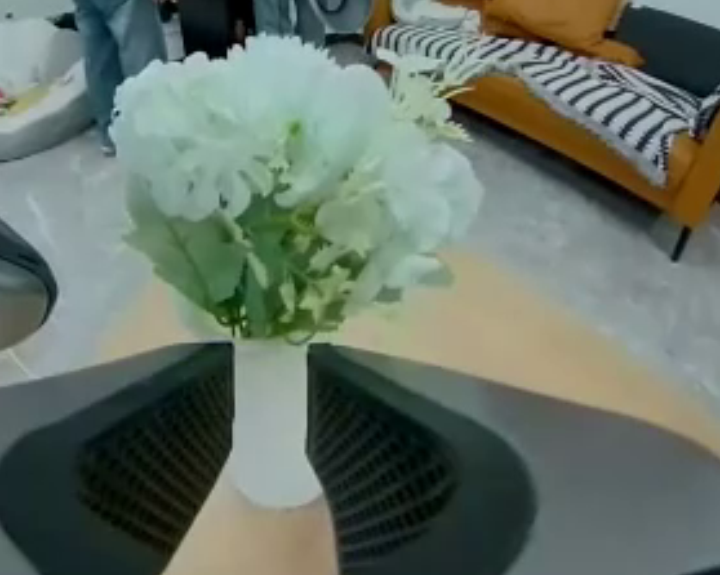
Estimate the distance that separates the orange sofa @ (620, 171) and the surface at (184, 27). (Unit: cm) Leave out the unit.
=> 215.7
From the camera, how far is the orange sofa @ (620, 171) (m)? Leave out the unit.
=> 1.165
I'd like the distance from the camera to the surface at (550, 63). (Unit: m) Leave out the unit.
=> 1.324
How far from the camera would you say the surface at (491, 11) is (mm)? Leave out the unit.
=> 1496
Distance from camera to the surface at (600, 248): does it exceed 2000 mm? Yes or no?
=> no
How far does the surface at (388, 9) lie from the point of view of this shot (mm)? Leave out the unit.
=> 1655
